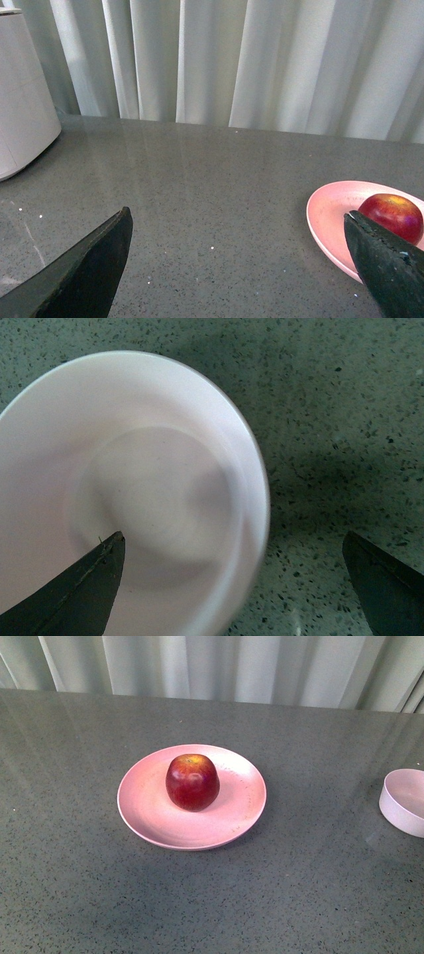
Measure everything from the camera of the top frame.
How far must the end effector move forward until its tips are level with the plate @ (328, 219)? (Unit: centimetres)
24.6 centimetres.
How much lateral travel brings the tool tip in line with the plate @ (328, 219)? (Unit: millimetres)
181 millimetres to the right.
